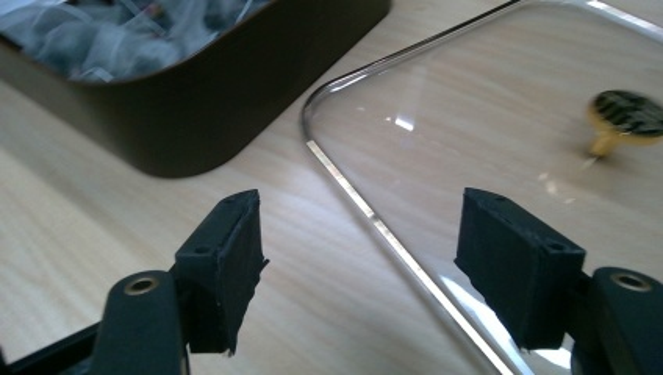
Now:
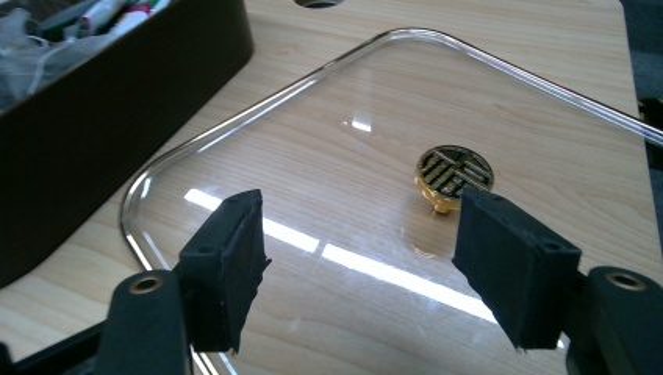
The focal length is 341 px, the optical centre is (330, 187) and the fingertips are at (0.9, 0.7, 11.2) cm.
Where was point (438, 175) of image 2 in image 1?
[613, 114]
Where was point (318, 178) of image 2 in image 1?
[471, 117]
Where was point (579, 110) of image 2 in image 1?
out of view
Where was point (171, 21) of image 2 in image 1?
out of view
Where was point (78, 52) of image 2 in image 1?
out of view
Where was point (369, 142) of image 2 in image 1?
[518, 92]
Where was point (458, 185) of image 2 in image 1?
[633, 124]
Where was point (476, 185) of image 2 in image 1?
[648, 126]
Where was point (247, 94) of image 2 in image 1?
[393, 41]
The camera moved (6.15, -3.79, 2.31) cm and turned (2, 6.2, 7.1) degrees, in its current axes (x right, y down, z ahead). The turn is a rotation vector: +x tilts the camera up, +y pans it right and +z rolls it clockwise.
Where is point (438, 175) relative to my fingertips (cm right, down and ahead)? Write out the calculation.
In image 1: (613, 114)
Lens distortion: small
Corrected for the turn = (613, 114) rotated by (-2, -6.2, -7.1) degrees = (545, 102)
Disparity in x = 545 - 438 = 107 px
Pixels from centre = 545 - 330 = 215 px
Depth = (focal length * move right - pixels from centre * move ahead) / disparity = (341 * 6.15 - 215 * 2.31) / 107 = (2097.15 - 496.65) / 107 = 1600.5 / 107 = 15.0 cm
Right of the camera = (x - centre x) * depth / focal length = (438 - 330) * 15.0 / 341 = 4.8 cm
Down from the camera = (y - centre y) * depth / focal length = (175 - 187) * 15.0 / 341 = -0.5 cm
Offset = (right, down, depth) - fingertips = (4.8, -0.5, 15.0) - (0.9, 0.7, 11.2) = (3.9, -1.2, 3.8) cm
Between the fingers? no
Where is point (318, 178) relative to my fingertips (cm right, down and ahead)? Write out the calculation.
In image 1: (471, 117)
Lens distortion: small
Corrected for the turn = (471, 117) rotated by (-2, -6.2, -7.1) degrees = (420, 118)
Disparity in x = 420 - 318 = 102 px
Pixels from centre = 420 - 330 = 90 px
Depth = (focal length * move right - pixels from centre * move ahead) / disparity = (341 * 6.15 - 90 * 2.31) / 102 = (2097.15 - 207.9) / 102 = 1889.25 / 102 = 18.5 cm
Right of the camera = (x - centre x) * depth / focal length = (318 - 330) * 18.5 / 341 = -0.7 cm
Down from the camera = (y - centre y) * depth / focal length = (178 - 187) * 18.5 / 341 = -0.5 cm
Offset = (right, down, depth) - fingertips = (-0.7, -0.5, 18.5) - (0.9, 0.7, 11.2) = (-1.6, -1.2, 7.3) cm
Between the fingers? no
